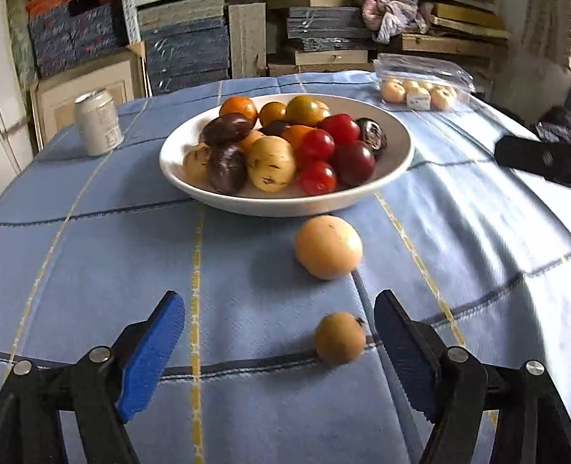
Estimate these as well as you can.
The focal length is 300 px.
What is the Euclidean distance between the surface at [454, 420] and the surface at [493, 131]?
approximately 47.7 cm
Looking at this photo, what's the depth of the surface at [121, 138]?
approximately 37.7 cm
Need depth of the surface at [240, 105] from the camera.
approximately 32.2 cm
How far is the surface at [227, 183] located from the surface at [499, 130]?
approximately 44.1 cm
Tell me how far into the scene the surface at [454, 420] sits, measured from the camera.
approximately 4.9 cm
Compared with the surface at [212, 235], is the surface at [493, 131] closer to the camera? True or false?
false
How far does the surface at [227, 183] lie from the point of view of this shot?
approximately 23.5 cm
